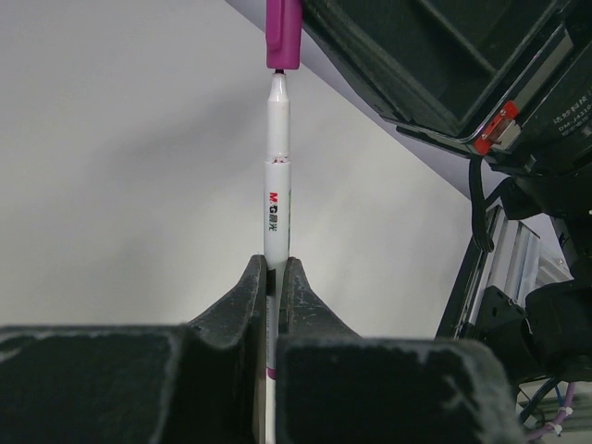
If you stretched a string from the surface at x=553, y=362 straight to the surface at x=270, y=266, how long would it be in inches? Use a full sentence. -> Measured point to point, the surface at x=553, y=362 and the surface at x=270, y=266 are 14.0 inches apart.
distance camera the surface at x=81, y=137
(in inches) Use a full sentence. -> The surface at x=81, y=137 is at a depth of 15.3 inches.
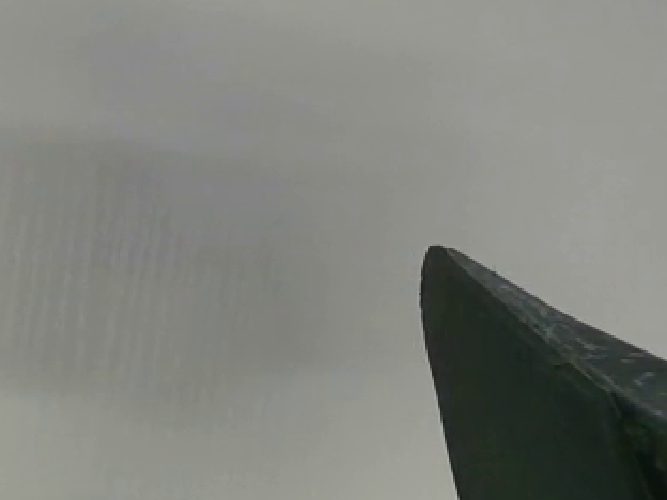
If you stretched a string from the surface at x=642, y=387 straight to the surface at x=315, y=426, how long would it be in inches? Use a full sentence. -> Measured point to point, the surface at x=642, y=387 and the surface at x=315, y=426 are 8.2 inches apart.
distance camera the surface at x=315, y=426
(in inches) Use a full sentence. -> The surface at x=315, y=426 is at a depth of 11.4 inches.
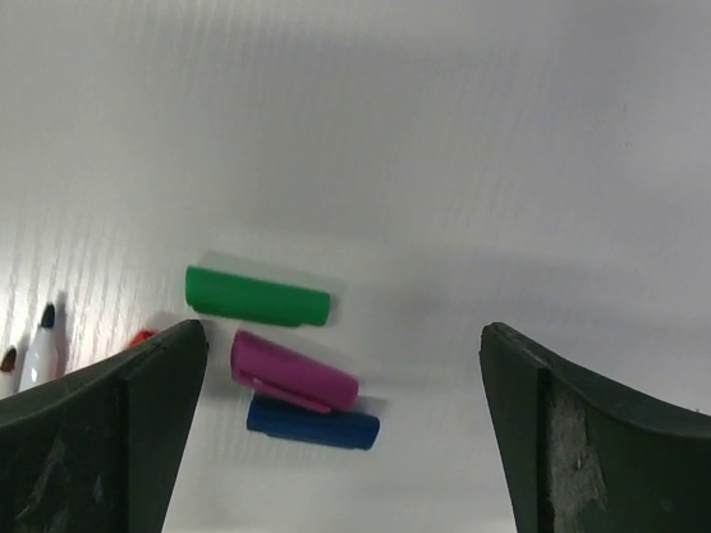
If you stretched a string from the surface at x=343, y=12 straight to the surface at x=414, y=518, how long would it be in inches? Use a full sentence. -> Measured point to point, the surface at x=343, y=12 and the surface at x=414, y=518 are 6.8 inches apart.
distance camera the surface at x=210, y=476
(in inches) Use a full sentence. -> The surface at x=210, y=476 is at a depth of 6.5 inches.
